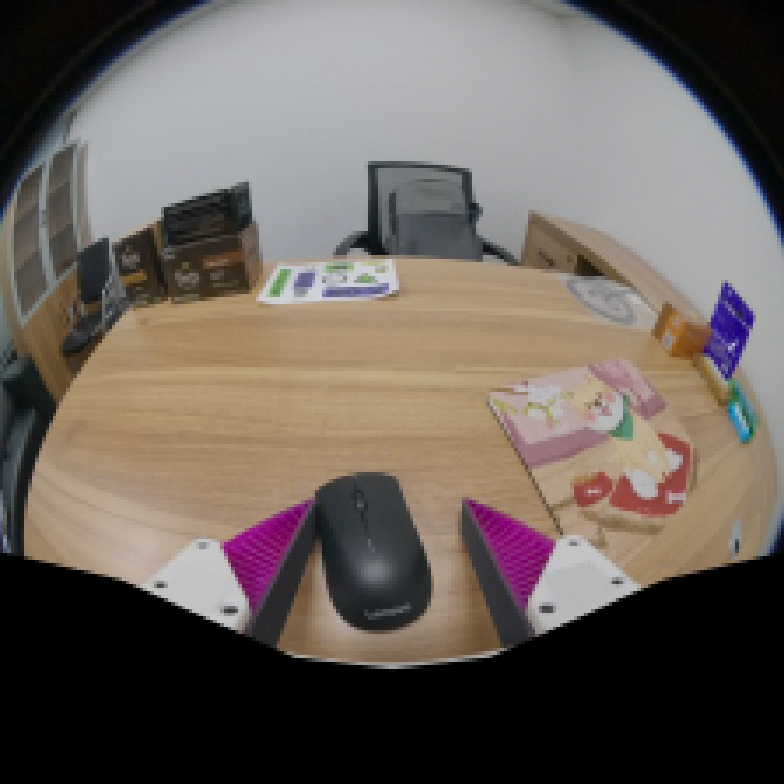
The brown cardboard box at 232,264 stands 8.9 cm high.
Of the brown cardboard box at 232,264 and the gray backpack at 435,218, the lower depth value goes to the brown cardboard box.
